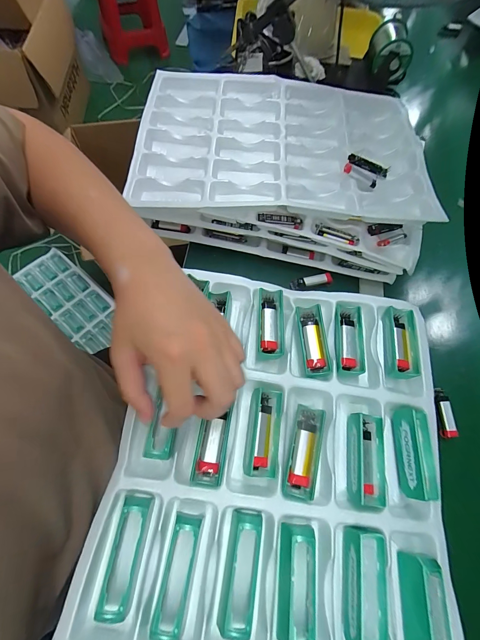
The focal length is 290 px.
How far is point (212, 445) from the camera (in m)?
0.27
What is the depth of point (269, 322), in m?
0.32
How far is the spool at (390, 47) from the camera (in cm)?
54.8
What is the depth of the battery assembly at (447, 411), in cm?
41.3
